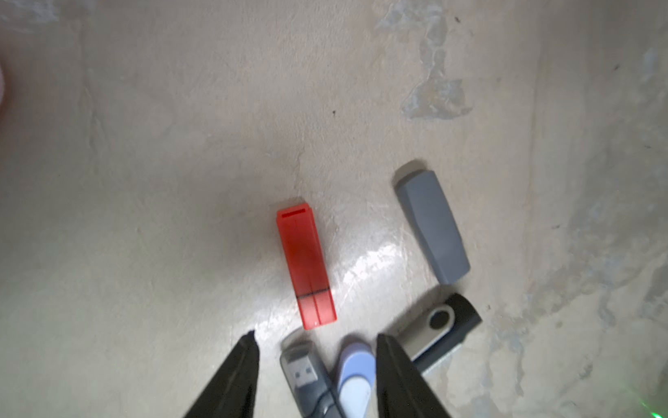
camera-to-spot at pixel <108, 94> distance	10.5 centimeters
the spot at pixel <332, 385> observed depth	13.9 centimeters
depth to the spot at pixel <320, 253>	12.7 centimeters
